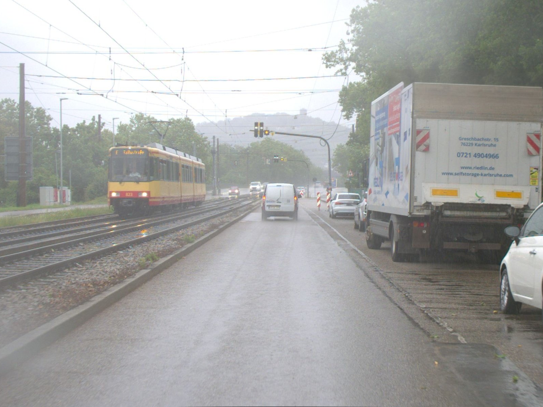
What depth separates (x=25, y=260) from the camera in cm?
2363

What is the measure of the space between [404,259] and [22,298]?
11585mm

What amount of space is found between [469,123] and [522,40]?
14.5m

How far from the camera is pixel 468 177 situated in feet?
72.9

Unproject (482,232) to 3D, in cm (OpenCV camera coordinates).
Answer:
(407, 55, 2242)

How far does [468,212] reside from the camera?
2220 cm

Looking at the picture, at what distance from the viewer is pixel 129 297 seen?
15.6m

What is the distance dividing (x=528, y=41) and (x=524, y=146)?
55.9ft

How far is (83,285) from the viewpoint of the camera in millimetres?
17088

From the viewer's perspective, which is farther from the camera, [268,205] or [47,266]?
[268,205]

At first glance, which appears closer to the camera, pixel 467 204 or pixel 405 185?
pixel 467 204

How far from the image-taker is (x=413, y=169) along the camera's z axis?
23.0 meters

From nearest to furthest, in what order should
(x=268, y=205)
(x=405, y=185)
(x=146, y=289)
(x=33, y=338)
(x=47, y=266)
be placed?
1. (x=33, y=338)
2. (x=146, y=289)
3. (x=47, y=266)
4. (x=405, y=185)
5. (x=268, y=205)

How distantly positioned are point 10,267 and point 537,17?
69.6 feet

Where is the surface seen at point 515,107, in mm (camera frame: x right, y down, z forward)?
(4659, -1825, 22189)

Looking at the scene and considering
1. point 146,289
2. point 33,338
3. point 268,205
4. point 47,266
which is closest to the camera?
point 33,338

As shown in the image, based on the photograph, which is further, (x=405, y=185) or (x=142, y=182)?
(x=142, y=182)

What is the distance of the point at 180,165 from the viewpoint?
64.0 metres

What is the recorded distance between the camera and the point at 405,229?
2457 cm

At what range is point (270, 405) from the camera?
26.9 feet

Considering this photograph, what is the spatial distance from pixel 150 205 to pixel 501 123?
38.8m

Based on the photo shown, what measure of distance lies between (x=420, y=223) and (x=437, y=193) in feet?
2.23

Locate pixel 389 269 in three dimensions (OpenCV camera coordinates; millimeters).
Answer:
(2276, 1272, 22468)
